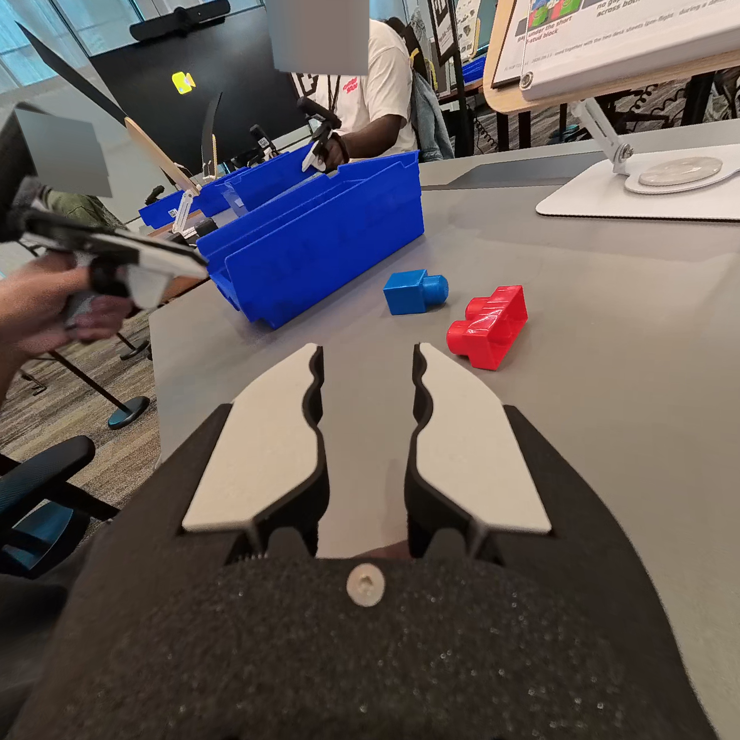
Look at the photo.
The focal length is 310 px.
Query: In this picture, how far from the camera is the point at 727,412?
Result: That's 15.5 cm.
Query: In this picture, how far from the camera is the point at 373,177?
Result: That's 37.3 cm.
Query: In this picture, how far from the camera is the point at 49,339?
Result: That's 30.9 cm.
Query: In this picture, how far from the camera is the point at 313,469?
Result: That's 7.2 cm.
Query: In this picture, how far from the camera is the point at 242,143?
Result: That's 326.5 cm.
Query: In this picture, how far from the camera is the point at 483,371?
Result: That's 22.9 cm.
Query: I need to know: is the point at 210,139 over 90 cm from the camera?
Result: yes
